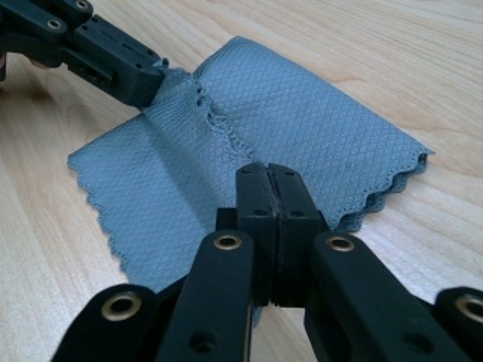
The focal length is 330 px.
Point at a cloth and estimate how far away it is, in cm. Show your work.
Location: (242, 112)
Edges: (100, 220), (360, 105)
Size in pixels = √((360 - 100)² + (220 - 105)²) = 284 px
Physical size ≈ 12.1 cm
Depth = focal length × physical size / size in pixels = 330 × 12.1 / 284 = 14.1 cm
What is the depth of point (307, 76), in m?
0.152
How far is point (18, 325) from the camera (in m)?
0.125
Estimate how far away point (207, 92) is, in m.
0.154
